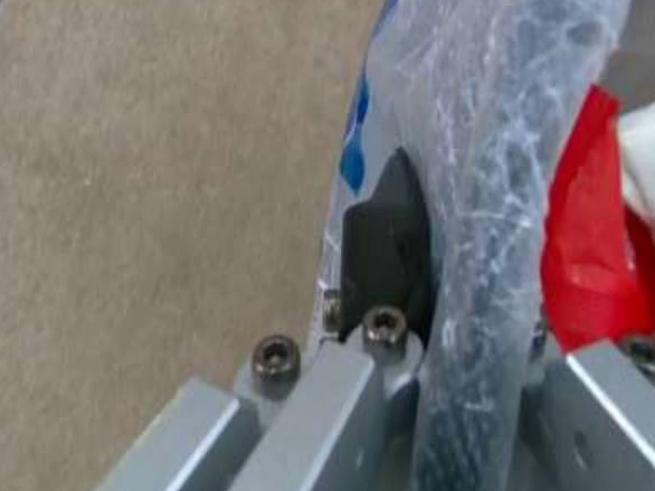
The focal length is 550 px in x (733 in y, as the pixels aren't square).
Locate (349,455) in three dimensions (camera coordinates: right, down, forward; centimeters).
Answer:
(0.3, 2.3, 8.1)

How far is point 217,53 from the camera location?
567 millimetres

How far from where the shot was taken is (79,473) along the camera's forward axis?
473 mm

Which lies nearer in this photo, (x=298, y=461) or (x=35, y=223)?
(x=298, y=461)

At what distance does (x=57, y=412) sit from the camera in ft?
1.595

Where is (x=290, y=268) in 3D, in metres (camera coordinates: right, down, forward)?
(-0.033, 0.015, 0.507)

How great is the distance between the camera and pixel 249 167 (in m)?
0.534

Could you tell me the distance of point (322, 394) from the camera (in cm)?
8.2

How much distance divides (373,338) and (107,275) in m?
0.464

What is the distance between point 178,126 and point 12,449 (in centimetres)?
25.3

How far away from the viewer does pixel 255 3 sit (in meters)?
0.579

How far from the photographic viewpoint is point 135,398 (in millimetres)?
486

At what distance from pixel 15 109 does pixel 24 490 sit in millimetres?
277

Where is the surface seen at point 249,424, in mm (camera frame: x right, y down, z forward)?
(-12, 20, 86)

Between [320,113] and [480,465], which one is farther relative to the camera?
[320,113]

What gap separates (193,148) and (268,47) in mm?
110

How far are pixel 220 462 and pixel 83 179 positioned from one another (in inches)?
20.26

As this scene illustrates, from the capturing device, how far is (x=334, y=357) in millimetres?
89

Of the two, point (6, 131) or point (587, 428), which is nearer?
point (587, 428)

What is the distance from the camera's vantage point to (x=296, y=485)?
0.227 feet

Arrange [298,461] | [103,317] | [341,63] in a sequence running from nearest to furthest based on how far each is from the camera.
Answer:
[298,461], [103,317], [341,63]

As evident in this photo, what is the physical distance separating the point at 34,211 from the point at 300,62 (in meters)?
0.276

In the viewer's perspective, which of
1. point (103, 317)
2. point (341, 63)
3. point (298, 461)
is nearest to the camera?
point (298, 461)
